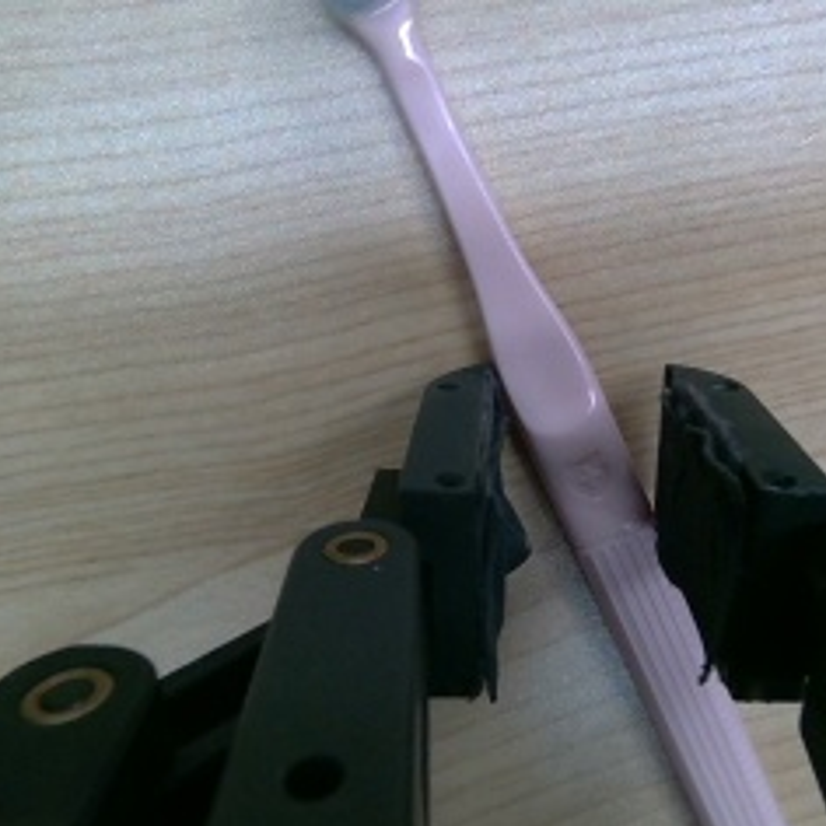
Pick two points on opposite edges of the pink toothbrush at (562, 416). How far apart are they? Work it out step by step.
Actual size: about 1.0 cm
Endpoints: (523, 435), (603, 398)
Size in pixels = sqrt((603 - 523)^2 + (435 - 398)^2) = 88 px
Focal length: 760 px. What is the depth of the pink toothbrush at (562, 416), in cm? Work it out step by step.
Depth = focal length * actual size / size in pixels = 760 * 1.0 / 88 = 8.6 cm
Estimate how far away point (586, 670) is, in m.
0.117
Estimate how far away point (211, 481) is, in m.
0.104
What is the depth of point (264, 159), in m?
0.097
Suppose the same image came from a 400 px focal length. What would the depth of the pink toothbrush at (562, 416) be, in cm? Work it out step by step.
Depth = focal length * actual size / size in pixels = 400 * 1.0 / 88 = 4.5 cm
